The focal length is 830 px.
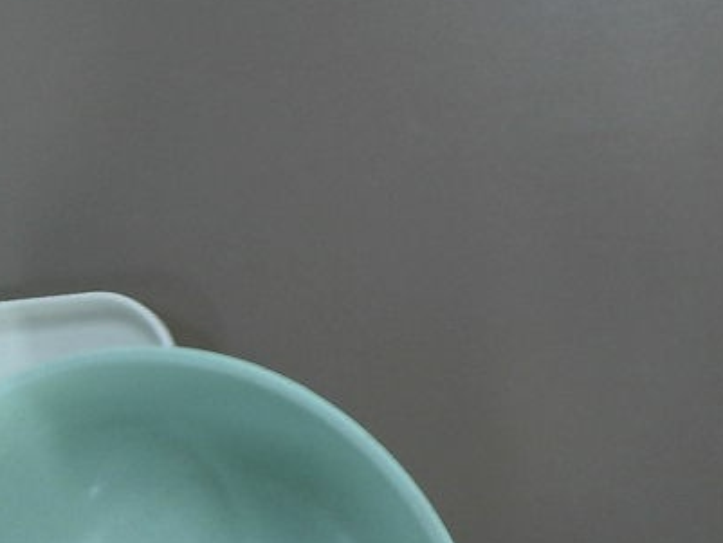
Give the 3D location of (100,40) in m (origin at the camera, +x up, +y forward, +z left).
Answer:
(0.103, 0.378, 0.116)

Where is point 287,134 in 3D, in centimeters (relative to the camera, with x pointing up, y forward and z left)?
(5.8, 35.6, 3.1)

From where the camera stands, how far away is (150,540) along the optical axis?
8.27 inches

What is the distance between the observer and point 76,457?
0.203 m

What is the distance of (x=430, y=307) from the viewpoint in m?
0.338

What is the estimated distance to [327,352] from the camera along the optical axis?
1.131 ft

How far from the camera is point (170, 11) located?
1.223ft

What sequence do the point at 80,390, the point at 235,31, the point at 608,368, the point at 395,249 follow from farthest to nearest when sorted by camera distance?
the point at 235,31
the point at 395,249
the point at 608,368
the point at 80,390

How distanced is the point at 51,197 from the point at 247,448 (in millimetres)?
210

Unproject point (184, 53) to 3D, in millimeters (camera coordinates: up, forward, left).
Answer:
(96, 369, 77)

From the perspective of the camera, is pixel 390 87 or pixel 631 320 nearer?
pixel 631 320

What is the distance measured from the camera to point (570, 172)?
0.331 m

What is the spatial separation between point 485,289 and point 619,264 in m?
0.054

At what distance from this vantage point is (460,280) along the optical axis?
336 mm

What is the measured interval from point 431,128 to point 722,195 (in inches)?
4.68

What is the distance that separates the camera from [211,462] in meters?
0.212

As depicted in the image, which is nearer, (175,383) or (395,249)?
(175,383)

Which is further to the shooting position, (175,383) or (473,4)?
(473,4)

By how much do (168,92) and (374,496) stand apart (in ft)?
0.729

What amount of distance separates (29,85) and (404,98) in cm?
17.0

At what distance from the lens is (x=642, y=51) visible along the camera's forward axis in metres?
0.330

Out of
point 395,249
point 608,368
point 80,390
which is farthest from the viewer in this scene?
point 395,249
